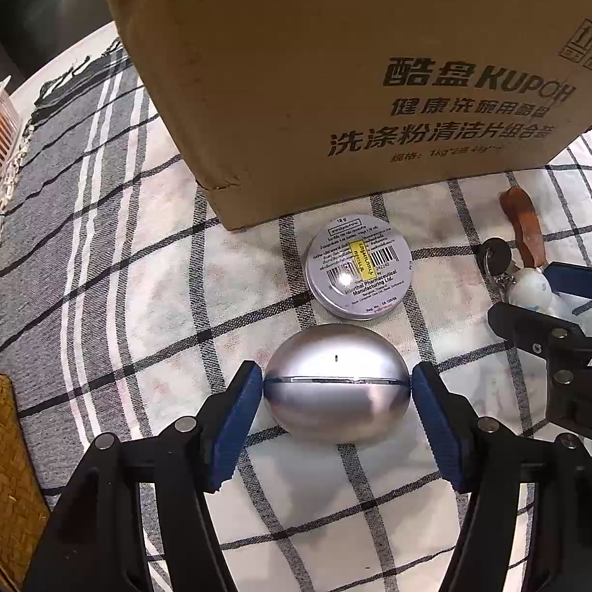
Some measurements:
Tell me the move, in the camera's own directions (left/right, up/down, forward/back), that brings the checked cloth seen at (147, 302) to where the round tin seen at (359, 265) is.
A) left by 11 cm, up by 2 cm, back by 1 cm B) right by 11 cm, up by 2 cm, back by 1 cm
B
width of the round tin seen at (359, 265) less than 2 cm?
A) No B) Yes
A
